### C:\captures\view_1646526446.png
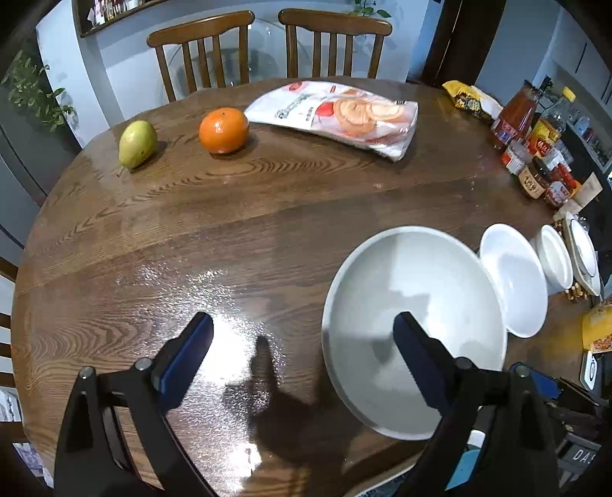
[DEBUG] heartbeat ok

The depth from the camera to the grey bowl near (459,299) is 6.4 inches.
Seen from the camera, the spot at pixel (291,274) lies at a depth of 7.8 inches.
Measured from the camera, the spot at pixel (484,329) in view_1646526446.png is 5.4 inches away.
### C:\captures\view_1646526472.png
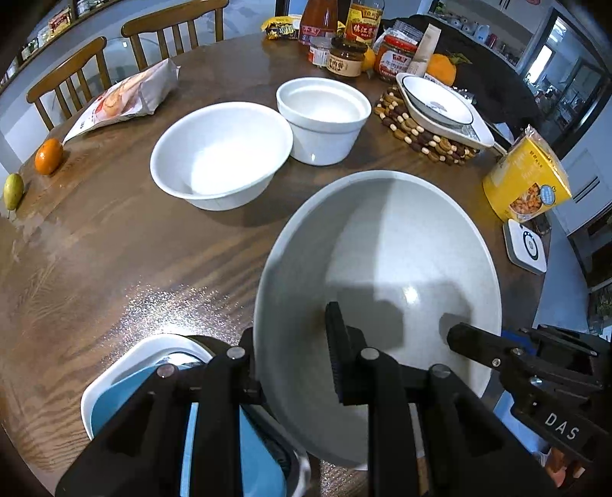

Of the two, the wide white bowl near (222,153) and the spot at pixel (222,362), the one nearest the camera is the spot at pixel (222,362).
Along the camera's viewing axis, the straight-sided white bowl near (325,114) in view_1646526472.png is 8.6 inches out.
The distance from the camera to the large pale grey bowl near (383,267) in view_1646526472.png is 5.8 inches.
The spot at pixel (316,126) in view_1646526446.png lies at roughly 10.2 inches from the camera.
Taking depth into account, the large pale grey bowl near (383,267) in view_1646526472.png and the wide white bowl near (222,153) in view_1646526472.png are 7.2 inches apart.
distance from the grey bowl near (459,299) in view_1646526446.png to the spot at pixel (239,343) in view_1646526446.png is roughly 7.2 inches
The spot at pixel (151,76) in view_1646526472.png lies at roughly 7.8 inches from the camera.
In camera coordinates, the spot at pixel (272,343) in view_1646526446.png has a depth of 6.7 inches.
